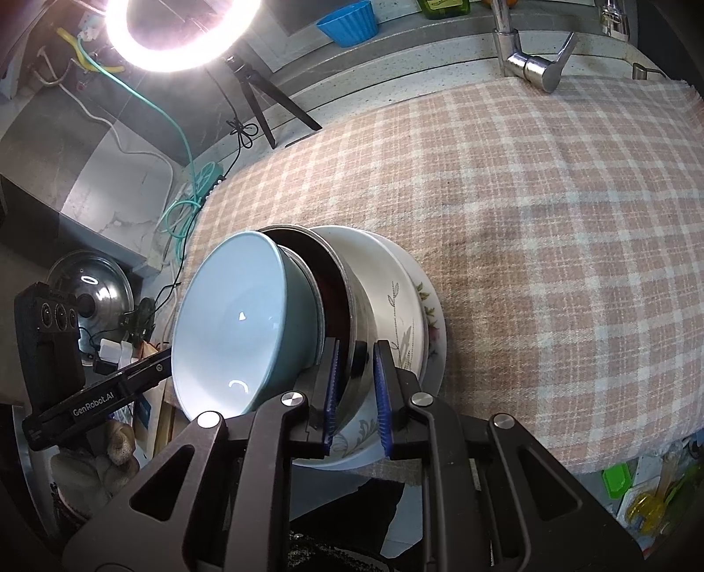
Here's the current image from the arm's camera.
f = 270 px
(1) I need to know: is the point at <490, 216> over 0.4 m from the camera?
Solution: nope
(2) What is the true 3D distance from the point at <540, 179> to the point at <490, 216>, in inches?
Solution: roughly 2.6 in
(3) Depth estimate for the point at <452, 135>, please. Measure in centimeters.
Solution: roughly 24.5 cm
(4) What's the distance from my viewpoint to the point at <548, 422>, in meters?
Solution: roughly 0.131 m
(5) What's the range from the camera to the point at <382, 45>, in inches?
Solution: roughly 12.5 in
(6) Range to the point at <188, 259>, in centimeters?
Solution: roughly 39.7 cm
